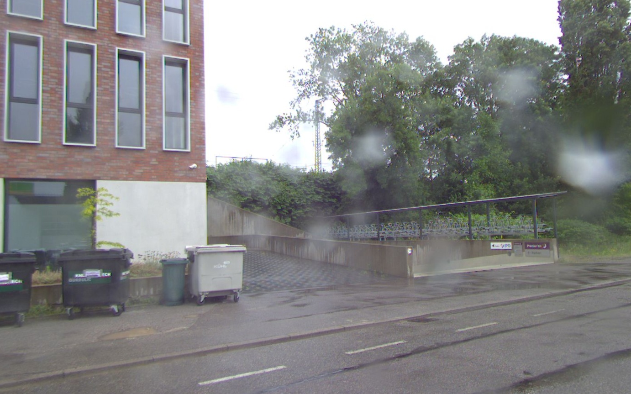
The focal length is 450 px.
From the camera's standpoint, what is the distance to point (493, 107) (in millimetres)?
49103

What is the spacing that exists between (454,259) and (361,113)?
18467 millimetres

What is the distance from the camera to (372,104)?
37141 millimetres

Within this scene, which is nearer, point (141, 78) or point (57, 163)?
point (57, 163)

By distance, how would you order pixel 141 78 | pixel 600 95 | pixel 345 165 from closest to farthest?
pixel 141 78
pixel 345 165
pixel 600 95

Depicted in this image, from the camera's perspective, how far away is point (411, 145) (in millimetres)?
37768

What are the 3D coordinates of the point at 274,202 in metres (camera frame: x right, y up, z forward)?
(-3.74, -0.52, 41.14)

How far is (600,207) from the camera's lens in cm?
4872

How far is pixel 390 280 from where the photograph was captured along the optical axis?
15.9 m

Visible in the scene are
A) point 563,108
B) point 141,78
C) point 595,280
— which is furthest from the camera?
point 563,108

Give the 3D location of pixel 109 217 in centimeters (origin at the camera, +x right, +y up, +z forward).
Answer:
(-599, -56, 1320)

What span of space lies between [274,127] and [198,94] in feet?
114

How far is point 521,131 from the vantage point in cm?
4547

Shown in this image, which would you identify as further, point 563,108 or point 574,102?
point 563,108

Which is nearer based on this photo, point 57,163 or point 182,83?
point 57,163

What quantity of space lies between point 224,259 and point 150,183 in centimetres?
471

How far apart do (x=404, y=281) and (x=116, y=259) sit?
9.53m

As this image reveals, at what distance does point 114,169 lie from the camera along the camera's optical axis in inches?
526

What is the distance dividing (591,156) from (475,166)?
42.2 ft

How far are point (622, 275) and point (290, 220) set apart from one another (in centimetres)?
3128

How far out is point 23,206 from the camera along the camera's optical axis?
12.4 m

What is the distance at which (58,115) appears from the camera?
12634 mm

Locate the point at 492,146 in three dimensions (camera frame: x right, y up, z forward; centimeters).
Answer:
(1715, 466, 4321)
